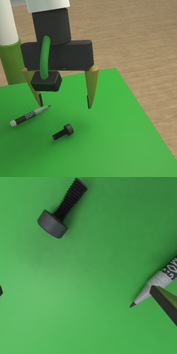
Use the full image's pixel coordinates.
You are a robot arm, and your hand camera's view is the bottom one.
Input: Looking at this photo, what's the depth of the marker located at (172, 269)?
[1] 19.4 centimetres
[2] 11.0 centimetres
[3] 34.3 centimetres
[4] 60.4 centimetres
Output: 2
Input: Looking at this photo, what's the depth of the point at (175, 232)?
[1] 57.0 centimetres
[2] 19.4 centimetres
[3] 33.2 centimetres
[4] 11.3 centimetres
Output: 4
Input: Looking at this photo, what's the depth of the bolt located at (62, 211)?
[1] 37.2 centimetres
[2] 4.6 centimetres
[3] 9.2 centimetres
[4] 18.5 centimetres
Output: 3
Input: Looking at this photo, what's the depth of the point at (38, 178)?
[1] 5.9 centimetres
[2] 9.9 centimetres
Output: 2
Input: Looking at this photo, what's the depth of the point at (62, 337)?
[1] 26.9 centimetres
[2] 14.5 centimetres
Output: 2
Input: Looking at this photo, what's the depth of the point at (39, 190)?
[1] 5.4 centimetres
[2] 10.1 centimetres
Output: 2
